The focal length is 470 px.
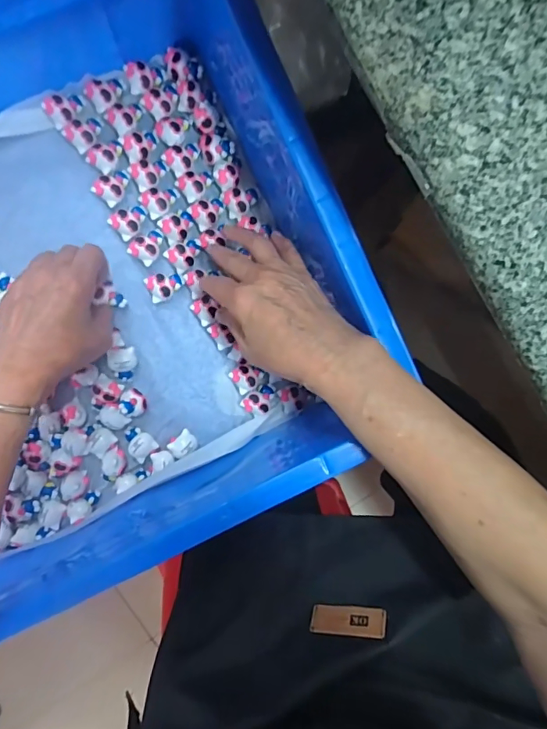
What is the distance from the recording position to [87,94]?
1.372ft

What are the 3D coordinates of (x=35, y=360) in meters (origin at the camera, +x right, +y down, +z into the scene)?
(-0.168, -0.002, 0.330)

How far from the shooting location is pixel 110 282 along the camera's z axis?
0.428 m

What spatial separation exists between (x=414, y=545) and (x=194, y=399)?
0.768 feet

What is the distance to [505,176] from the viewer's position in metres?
0.222

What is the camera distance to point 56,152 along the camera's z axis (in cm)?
42.5

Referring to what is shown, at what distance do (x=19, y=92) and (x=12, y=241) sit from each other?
12.6 centimetres

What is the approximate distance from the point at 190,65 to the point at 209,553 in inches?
18.02

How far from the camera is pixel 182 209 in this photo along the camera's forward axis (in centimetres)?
43.9

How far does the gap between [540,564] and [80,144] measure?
1.532 ft

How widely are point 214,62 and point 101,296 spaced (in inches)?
9.14

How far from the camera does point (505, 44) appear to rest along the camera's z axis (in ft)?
0.714

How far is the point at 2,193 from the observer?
42.5cm

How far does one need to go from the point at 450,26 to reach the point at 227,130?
0.855ft

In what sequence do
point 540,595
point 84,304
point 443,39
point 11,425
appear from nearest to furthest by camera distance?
point 443,39 < point 540,595 < point 11,425 < point 84,304

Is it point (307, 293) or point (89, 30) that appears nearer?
point (307, 293)

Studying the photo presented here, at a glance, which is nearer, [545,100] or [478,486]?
[545,100]

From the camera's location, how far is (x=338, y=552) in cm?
39.7

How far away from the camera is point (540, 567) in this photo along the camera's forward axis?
0.799 feet

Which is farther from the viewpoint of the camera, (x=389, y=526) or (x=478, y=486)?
(x=389, y=526)

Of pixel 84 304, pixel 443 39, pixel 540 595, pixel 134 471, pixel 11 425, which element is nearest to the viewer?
pixel 443 39

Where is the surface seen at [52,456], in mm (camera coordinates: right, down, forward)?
(-206, 86, 435)

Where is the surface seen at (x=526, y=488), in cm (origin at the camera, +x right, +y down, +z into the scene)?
(14.1, 6.9, 26.1)
